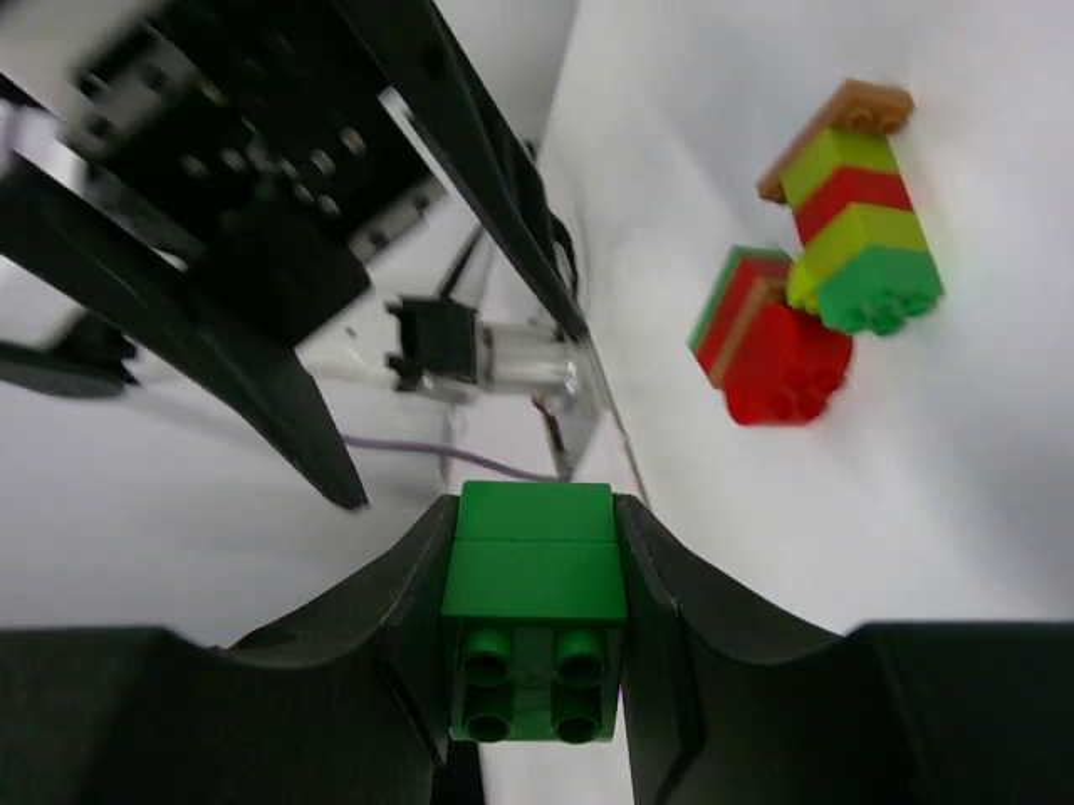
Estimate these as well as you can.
[INFO] the green brick located at column 836, row 146 camera range: 0.263 m.
[INFO] required jaw opening for the red lego located at column 784, row 373: 0.047 m.
[INFO] the green lego located at column 534, row 599 or the red lego located at column 784, row 373 nearer camera: The green lego.
